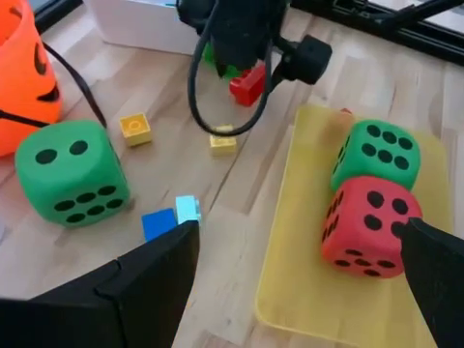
Suppose someone mistakenly exchanged the positions of the green die near column 68, row 165 and the blue brick near column 158, row 221. Would the green die near column 68, row 165 end up on the left or right of the blue brick near column 158, row 221 from this camera's view? -> right
Seen from the camera, does reaching the blue brick near column 158, row 221 from its right put the hand between the green die near column 68, row 165 and the blue brick near column 158, row 221? -> no
In a Cartesian frame with y pointing up over the image, would subtracting the y of the blue brick near column 158, row 221 from the y of the green die near column 68, row 165 give a negative or positive number? -> positive
